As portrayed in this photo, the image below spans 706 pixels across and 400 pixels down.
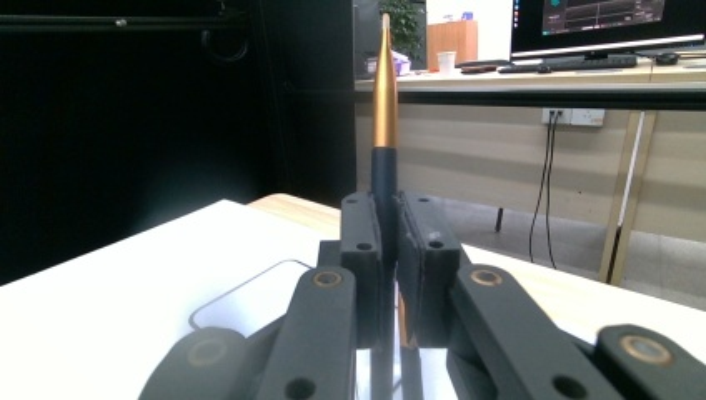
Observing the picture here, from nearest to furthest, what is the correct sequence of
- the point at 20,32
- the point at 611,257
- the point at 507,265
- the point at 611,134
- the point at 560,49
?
the point at 507,265 < the point at 20,32 < the point at 611,134 < the point at 611,257 < the point at 560,49

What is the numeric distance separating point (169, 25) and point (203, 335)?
1378 mm

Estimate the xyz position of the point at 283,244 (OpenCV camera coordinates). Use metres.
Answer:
(-0.079, 0.052, 0.419)

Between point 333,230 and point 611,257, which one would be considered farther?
point 611,257

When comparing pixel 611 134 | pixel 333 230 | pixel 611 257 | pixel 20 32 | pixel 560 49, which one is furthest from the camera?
pixel 560 49

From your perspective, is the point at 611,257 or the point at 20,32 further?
the point at 611,257

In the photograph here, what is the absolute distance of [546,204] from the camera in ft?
4.271

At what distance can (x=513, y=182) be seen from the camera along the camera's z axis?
4.448ft

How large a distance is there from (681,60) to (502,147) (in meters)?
0.587

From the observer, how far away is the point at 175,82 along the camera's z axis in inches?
47.33

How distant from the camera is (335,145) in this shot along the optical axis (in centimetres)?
134.8

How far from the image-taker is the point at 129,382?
0.252m

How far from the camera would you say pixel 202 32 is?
127.5 cm

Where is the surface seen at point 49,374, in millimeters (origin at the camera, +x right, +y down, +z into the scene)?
(-224, 129, 266)

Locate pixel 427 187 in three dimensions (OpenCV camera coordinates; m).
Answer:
(0.333, -0.052, 1.612)

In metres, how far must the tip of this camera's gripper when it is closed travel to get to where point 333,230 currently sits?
0.375

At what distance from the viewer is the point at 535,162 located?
128.0 cm

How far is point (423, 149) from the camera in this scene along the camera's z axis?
1551mm

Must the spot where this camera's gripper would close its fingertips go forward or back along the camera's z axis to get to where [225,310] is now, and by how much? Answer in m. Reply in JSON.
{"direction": "forward", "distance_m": 0.203}

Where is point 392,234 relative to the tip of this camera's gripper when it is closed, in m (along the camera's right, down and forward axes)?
(0.002, 0.003, -0.010)

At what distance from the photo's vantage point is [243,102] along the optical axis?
57.40 inches

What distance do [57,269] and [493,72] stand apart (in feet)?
5.142

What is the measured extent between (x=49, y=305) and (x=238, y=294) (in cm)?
18.7

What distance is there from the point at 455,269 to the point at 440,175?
1.517m

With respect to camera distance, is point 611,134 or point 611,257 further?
point 611,257

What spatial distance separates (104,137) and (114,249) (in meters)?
0.753

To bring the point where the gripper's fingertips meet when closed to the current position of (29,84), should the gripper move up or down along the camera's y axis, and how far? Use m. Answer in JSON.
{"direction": "up", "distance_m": 0.293}
